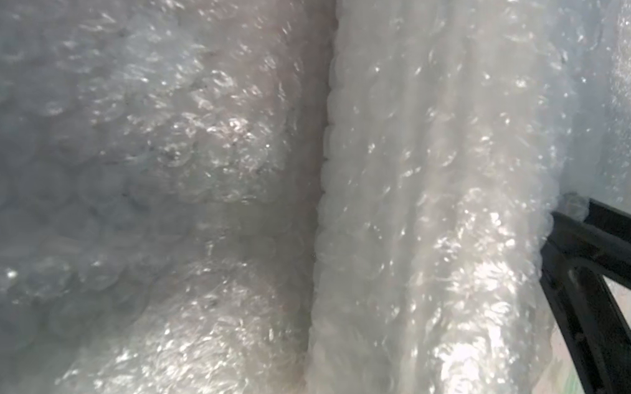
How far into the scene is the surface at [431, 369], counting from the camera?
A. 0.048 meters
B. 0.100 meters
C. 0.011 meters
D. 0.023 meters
B. 0.100 meters
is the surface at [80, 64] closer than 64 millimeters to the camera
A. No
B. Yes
A. No
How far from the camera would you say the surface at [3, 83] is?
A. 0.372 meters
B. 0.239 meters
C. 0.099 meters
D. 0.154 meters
C. 0.099 meters
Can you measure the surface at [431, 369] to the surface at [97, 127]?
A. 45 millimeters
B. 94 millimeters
B. 94 millimeters
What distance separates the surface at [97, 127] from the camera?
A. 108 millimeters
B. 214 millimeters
A. 108 millimeters
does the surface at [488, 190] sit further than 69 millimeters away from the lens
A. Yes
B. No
A. Yes
